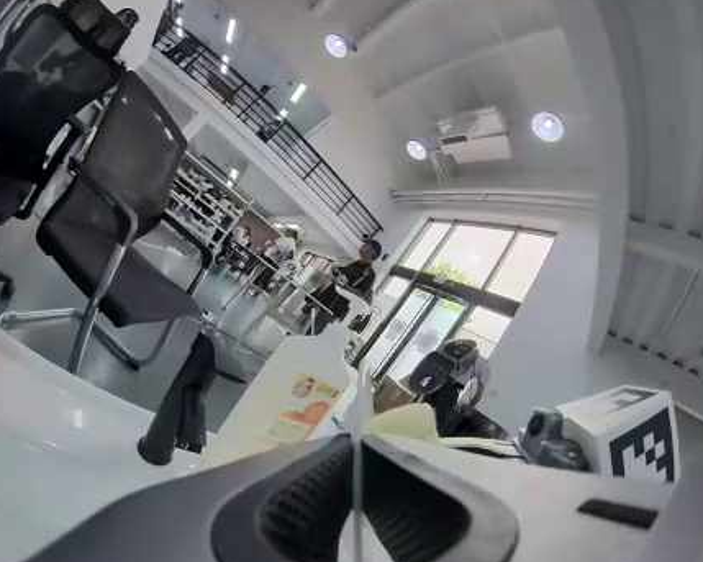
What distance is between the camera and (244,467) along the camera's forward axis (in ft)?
0.208

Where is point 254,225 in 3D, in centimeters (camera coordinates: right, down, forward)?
(-216.1, -128.6, 540.5)

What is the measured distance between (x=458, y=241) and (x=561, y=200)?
7.478ft

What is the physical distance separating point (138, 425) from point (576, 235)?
5.093m

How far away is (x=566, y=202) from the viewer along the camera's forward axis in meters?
3.462

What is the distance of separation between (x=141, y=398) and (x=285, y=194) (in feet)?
17.852

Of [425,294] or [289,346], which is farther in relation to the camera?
[425,294]

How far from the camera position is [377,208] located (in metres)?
6.729

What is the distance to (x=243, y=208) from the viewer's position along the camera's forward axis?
5.257 metres

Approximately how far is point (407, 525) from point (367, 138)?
689.1 centimetres

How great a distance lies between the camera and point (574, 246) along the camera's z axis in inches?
126.45

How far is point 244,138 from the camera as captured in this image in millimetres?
4752

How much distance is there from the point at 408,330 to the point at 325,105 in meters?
5.397

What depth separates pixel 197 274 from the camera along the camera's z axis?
954 mm

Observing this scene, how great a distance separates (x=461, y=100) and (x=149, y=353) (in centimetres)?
588.0

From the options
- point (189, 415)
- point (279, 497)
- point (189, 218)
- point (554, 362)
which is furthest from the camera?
point (189, 218)

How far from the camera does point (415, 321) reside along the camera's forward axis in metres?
4.824

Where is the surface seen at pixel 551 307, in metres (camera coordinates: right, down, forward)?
(2.891, 0.300, 3.006)

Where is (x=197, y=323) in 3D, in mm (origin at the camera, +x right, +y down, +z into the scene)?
(-1262, 321, 1821)

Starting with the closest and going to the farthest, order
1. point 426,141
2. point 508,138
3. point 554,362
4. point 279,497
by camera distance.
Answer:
1. point 279,497
2. point 554,362
3. point 508,138
4. point 426,141

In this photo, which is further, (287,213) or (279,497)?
(287,213)

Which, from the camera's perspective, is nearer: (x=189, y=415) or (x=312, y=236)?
(x=189, y=415)

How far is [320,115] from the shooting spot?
5406mm
